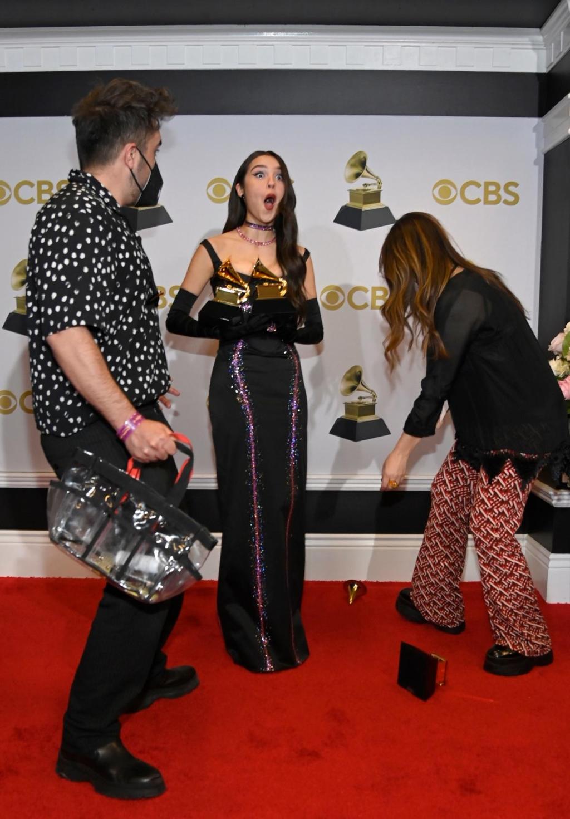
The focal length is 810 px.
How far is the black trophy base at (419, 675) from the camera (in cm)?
261.3
